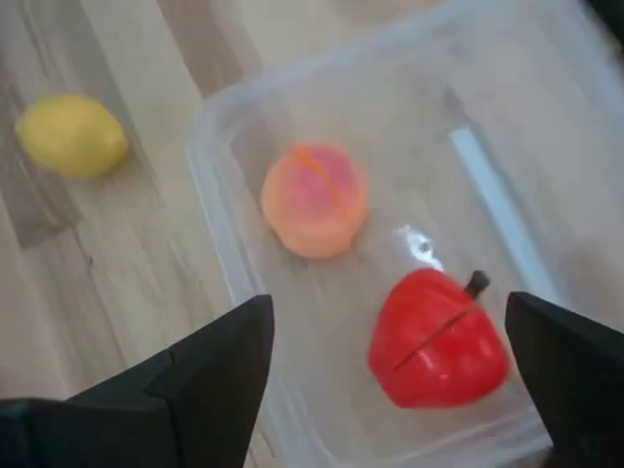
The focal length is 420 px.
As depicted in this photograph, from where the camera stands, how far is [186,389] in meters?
0.06

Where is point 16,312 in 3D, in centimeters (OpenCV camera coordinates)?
(-16.5, 4.4, 25.1)

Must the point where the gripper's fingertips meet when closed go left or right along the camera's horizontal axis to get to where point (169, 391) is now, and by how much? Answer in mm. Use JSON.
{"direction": "left", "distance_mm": 41}

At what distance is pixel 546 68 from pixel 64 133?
0.26 m

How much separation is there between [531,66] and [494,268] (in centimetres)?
12.1

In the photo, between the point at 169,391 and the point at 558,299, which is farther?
the point at 558,299

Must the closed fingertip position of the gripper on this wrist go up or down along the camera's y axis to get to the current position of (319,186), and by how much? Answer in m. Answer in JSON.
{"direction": "up", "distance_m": 0.040}

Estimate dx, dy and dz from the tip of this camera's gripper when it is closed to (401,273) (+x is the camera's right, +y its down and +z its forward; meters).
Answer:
(0.027, 0.002, 0.114)

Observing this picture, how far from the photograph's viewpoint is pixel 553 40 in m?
0.23

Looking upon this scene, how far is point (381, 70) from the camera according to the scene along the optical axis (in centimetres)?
24.7

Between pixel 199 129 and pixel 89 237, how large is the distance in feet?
0.29

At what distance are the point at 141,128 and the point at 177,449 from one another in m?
0.24

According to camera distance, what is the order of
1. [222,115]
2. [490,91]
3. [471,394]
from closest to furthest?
[471,394]
[490,91]
[222,115]

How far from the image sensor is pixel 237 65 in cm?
26.2

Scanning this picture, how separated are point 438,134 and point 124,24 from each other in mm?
211

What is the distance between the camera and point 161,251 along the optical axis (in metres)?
0.24

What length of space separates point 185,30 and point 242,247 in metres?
0.14

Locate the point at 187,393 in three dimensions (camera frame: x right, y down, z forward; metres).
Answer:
(-0.018, 0.024, 0.065)

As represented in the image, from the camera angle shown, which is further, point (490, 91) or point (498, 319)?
point (490, 91)

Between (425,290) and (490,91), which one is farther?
(490,91)

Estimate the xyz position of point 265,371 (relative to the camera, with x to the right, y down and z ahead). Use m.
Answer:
(-0.010, 0.032, 0.099)

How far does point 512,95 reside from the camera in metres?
0.23

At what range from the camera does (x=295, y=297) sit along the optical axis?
0.749 feet

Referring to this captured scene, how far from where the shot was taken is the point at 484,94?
23.4 cm

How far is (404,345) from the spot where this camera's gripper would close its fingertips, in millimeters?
66

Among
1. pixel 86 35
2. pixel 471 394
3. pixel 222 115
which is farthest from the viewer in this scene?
pixel 86 35

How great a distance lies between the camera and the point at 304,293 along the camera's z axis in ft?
0.75
